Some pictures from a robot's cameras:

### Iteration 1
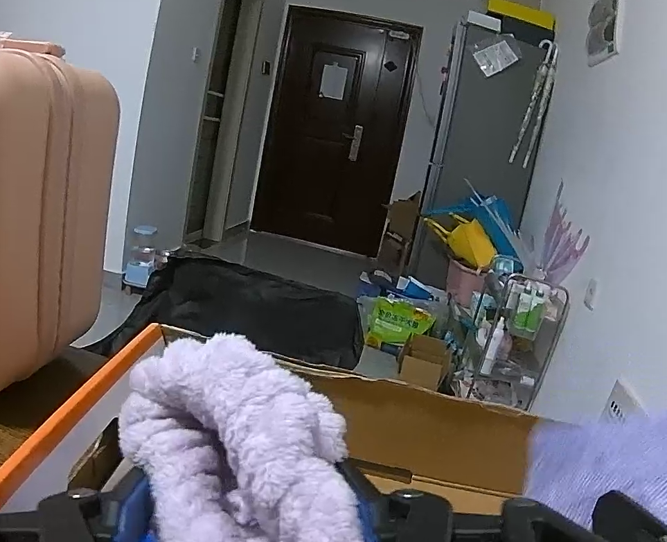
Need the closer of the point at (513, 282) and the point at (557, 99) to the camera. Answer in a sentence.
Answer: From the camera's viewpoint, the closer of the point at (513, 282) and the point at (557, 99) is the point at (513, 282).
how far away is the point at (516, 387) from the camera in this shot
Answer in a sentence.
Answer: From the viewpoint of this photo, the point at (516, 387) is 1.84 m away.

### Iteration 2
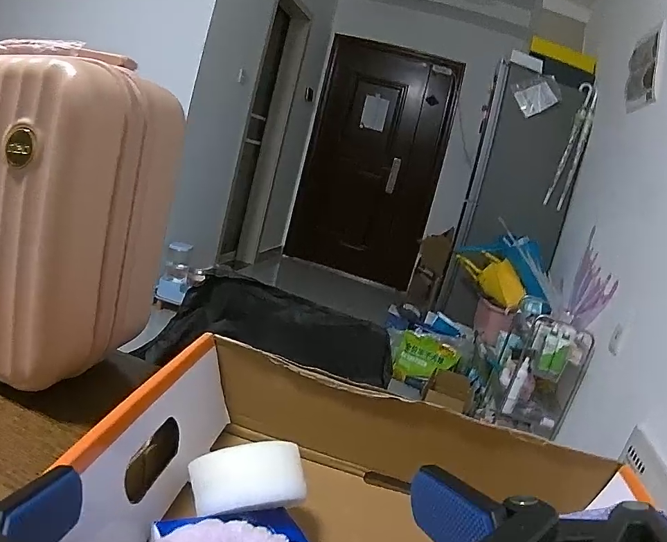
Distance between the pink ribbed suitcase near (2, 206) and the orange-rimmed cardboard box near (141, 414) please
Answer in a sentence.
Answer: The straight-line distance between the pink ribbed suitcase near (2, 206) and the orange-rimmed cardboard box near (141, 414) is 0.16 m.

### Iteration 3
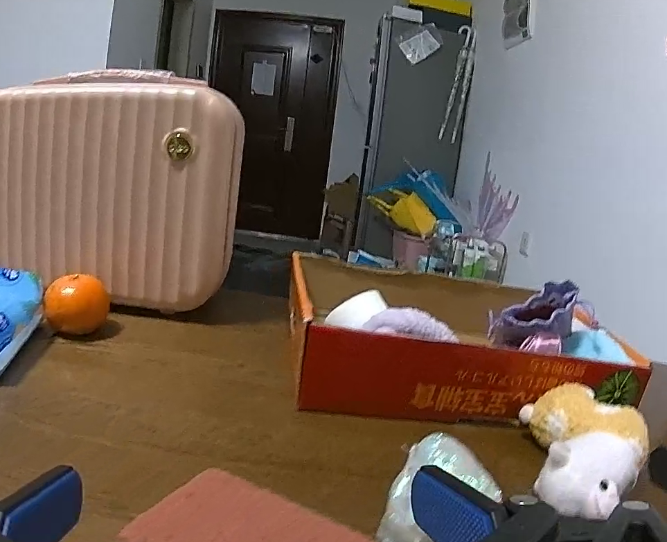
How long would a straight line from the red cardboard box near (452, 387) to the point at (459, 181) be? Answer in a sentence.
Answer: A straight line from the red cardboard box near (452, 387) to the point at (459, 181) would be 2.76 m long.

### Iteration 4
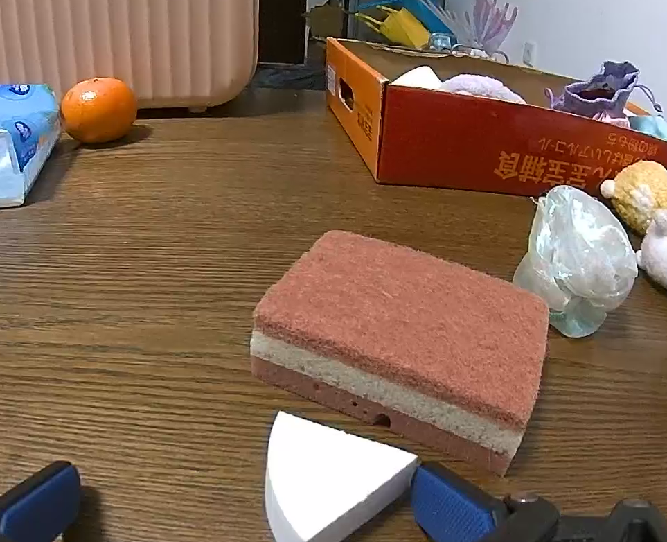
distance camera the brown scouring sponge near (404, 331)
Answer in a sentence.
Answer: From where the picture was taken, the brown scouring sponge near (404, 331) is about 0.17 m away.
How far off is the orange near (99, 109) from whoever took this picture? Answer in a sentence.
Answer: In this image, the depth of the orange near (99, 109) is roughly 0.37 m.
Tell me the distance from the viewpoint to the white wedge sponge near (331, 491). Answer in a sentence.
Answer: From the viewpoint of this photo, the white wedge sponge near (331, 491) is 0.13 m away.
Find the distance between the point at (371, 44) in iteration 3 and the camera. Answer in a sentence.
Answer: The point at (371, 44) in iteration 3 has a depth from the camera of 4.52 m.
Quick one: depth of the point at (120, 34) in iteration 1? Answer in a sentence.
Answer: The point at (120, 34) in iteration 1 sits 2.30 m from the camera.
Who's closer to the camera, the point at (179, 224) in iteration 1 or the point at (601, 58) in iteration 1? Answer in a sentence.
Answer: In the depth comparison of the point at (179, 224) in iteration 1 and the point at (601, 58) in iteration 1, the closer one is the point at (601, 58) in iteration 1.
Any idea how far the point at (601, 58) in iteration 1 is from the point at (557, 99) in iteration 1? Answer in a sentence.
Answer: Measured point to point, the point at (601, 58) in iteration 1 and the point at (557, 99) in iteration 1 are 0.66 m apart.
